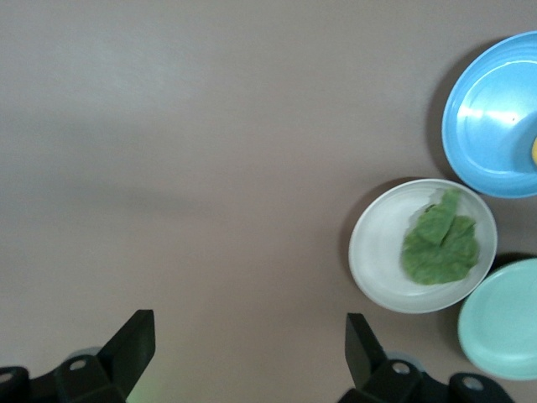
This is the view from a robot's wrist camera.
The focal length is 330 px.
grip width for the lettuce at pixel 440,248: 9.4 cm.
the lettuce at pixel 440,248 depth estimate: 44.7 cm.
